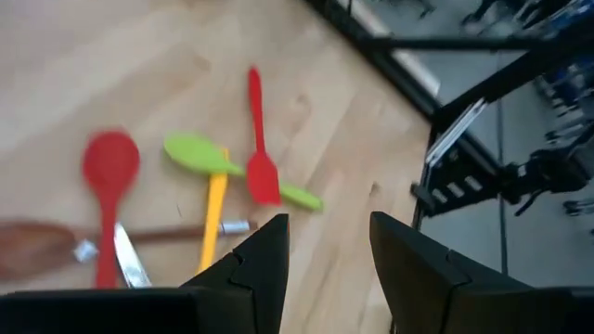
Hand placement for shoving the red spoon near (109, 161) away from the gripper: right or left side of it, from the camera's view?
a. right
b. left
a
In a selfie-style mirrored version of this photo, is the red spoon near (109, 161) on the right side?
a. no
b. yes
b
Which half of the picture (right or left) would you mask so that the green spoon near (200, 153) stays visible?
a. right
b. left
a
If the green spoon near (200, 153) were pushed sideways toward the image's nearest edge, would it go right or left?
a. right
b. left
b
